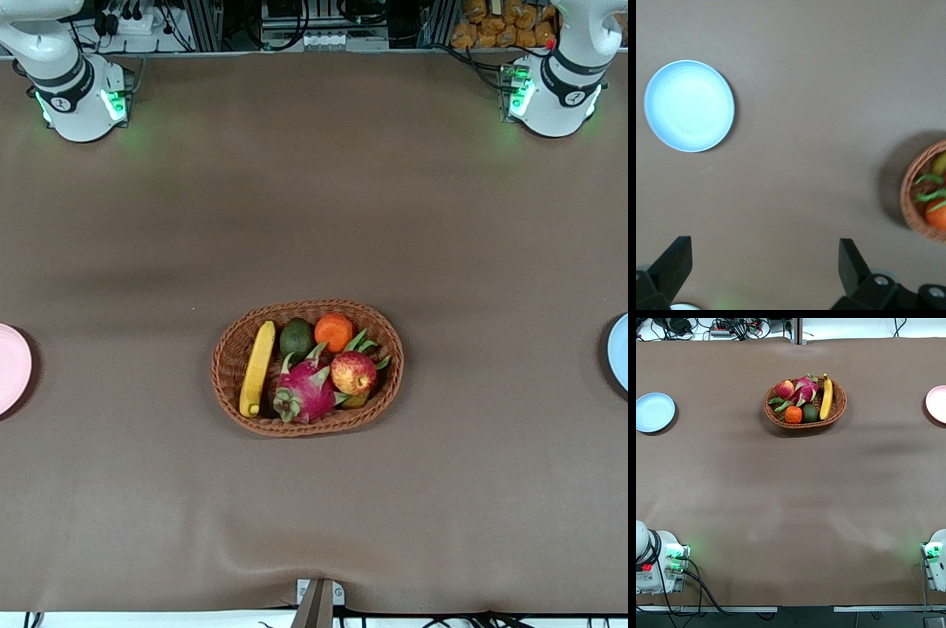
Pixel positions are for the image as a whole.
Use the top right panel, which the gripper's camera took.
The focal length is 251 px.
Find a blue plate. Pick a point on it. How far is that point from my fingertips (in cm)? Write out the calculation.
Where the fingertips would meet: at (765, 252), depth ≈ 16.4 cm
Blue plate: at (688, 105), depth ≈ 56.1 cm
Ahead = object depth - fingertip depth = 56.1 - 16.4 = 39.7 cm
Right of the fingertips ≈ -19.8 cm
Down from the fingertips ≈ -17.9 cm
Straight-line distance = sqrt(ahead^2 + right^2 + down^2) = sqrt(39.7^2 + (-19.8)^2 + (-17.9)^2) = 47.8 cm
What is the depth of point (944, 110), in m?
0.548
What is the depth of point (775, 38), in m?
0.534
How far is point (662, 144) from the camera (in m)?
0.586
